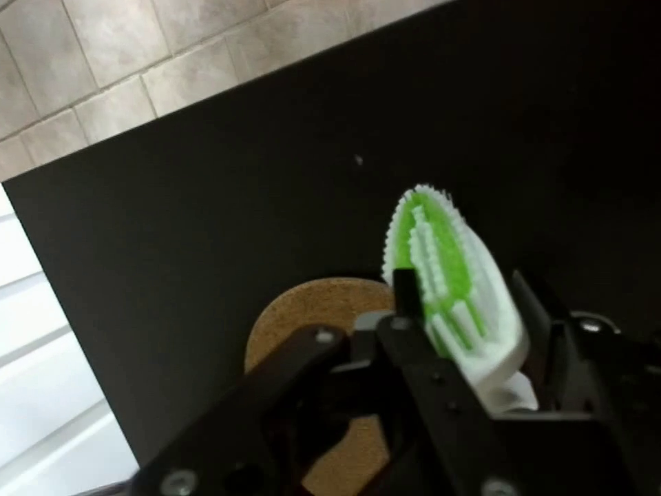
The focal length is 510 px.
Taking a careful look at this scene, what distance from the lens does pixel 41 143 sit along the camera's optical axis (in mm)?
1772

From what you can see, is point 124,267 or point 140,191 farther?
point 124,267

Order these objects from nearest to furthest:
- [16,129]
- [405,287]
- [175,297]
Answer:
[405,287]
[175,297]
[16,129]

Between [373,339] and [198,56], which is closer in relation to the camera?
[373,339]

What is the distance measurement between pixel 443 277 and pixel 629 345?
59 millimetres

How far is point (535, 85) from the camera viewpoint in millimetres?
199

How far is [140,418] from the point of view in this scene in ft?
1.494

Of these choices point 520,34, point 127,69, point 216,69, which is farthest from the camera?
point 127,69

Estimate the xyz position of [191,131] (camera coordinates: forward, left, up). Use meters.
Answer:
(0.305, 0.081, 0.068)

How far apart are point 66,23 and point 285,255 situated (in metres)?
1.536

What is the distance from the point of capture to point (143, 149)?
332 mm

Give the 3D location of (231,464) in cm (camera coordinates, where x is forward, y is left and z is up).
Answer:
(8.3, 1.6, -3.5)

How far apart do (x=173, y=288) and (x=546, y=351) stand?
285 mm

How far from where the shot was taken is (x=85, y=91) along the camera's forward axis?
1558mm

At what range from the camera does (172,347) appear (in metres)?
0.392

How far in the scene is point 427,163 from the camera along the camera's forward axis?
234mm

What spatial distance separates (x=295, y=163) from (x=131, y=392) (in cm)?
28.6

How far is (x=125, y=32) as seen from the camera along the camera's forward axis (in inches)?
54.54

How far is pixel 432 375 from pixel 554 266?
148 mm

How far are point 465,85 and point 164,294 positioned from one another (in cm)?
26.1

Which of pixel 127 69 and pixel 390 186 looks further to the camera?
pixel 127 69

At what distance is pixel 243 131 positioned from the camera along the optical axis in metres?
0.285

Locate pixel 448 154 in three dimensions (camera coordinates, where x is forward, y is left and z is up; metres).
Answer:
(0.227, -0.054, 0.043)
